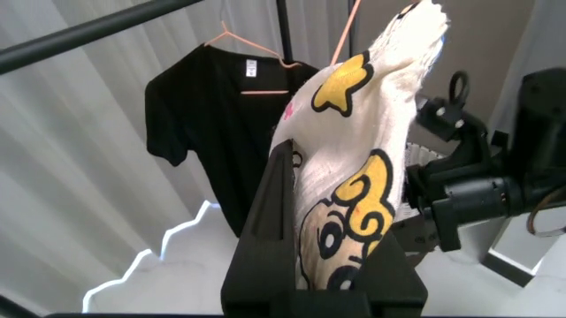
The z-distance from the camera to point (x=115, y=208) is 119.4cm.
In camera coordinates, point (x=189, y=28) has a depth of 110.7cm.
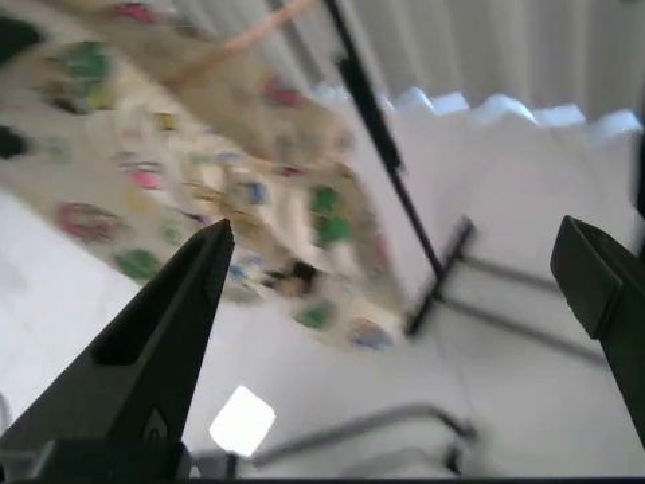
The z-distance from the camera to point (x=505, y=192) is 133.2cm.
In camera coordinates, point (x=583, y=153) has a depth of 127.5cm.
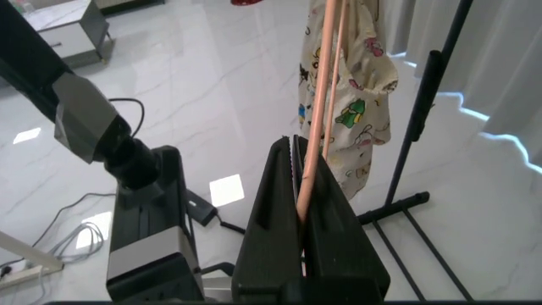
The z-distance from the camera to point (x=113, y=18) is 328.1cm.
In camera coordinates, point (x=485, y=108) has a depth of 135.9cm.
